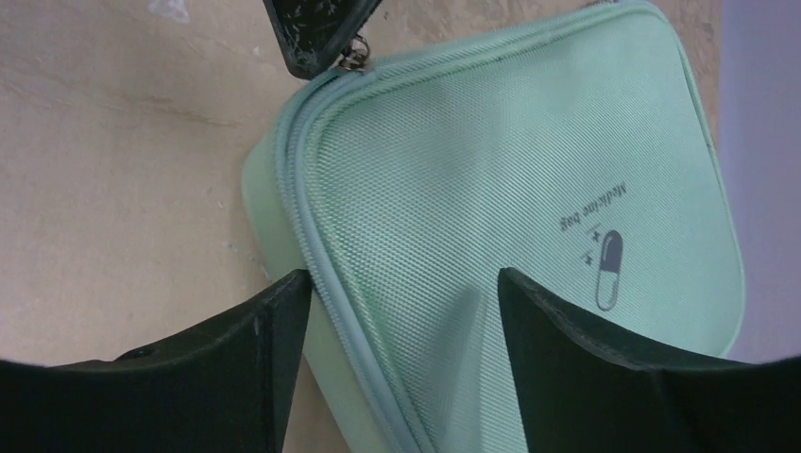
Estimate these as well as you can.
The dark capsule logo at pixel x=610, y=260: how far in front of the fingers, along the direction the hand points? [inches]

1.4 inches

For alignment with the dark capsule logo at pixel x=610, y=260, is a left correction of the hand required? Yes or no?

No

